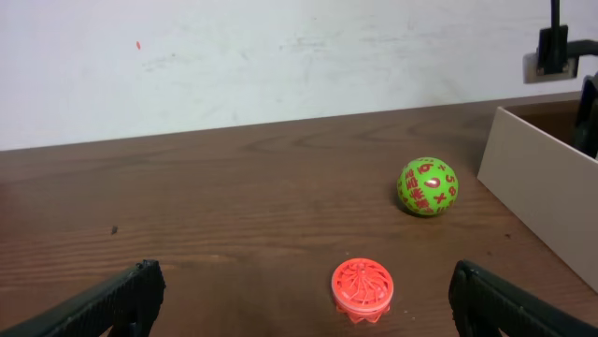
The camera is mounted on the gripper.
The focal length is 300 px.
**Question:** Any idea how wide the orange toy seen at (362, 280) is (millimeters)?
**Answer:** 50

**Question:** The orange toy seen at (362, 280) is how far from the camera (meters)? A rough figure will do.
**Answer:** 0.26

